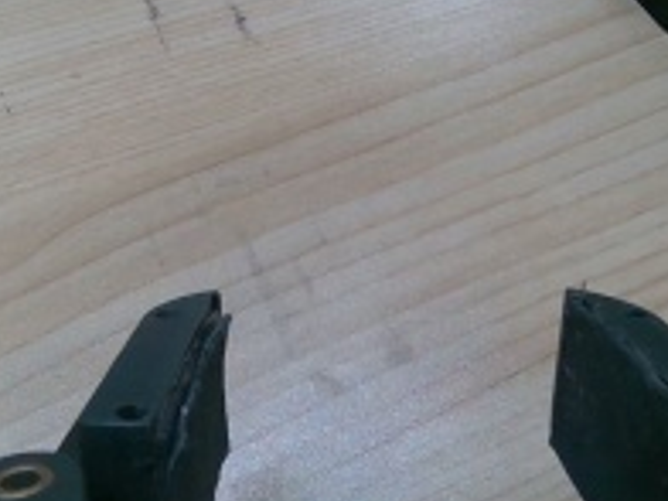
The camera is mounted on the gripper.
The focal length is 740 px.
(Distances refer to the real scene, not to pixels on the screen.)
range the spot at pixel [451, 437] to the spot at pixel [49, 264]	3.7 in
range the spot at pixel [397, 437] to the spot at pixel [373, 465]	0.3 in
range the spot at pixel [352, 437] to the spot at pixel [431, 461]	0.6 in
